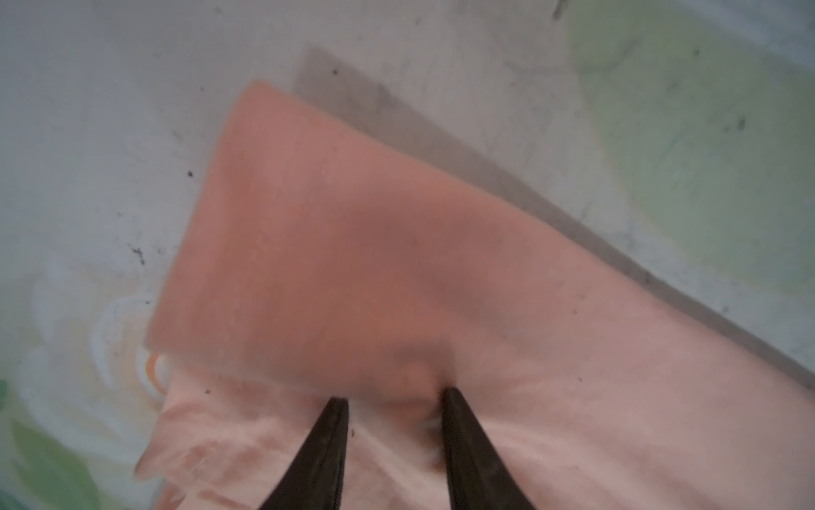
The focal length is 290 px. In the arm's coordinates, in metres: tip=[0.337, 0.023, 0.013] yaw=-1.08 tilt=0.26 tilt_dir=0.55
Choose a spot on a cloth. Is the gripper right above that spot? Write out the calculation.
Cloth: at (361, 280)
Going straight down, the gripper lands at: (395, 411)
Offset right in the image ≈ -0.010 m
Offset up in the image ≈ 0.043 m
Image right, in the arm's axes = (cos(yaw), sin(yaw)) = (cos(-1.08), sin(-1.08)) = (0.471, -0.882)
Image up, in the arm's axes = (-sin(yaw), cos(yaw)) = (0.882, 0.471)
Move = offset right × image right + offset up × image up = -0.010 × (0.471, -0.882) + 0.043 × (0.882, 0.471) = (0.033, 0.029) m
Target = tip + move = (0.337, 0.023) + (0.033, 0.029) = (0.370, 0.052) m
Length of the move = √(0.033² + 0.029²) = 0.044 m
Lined up (within 0.02 m)? 0.044 ≥ 0.02, so no
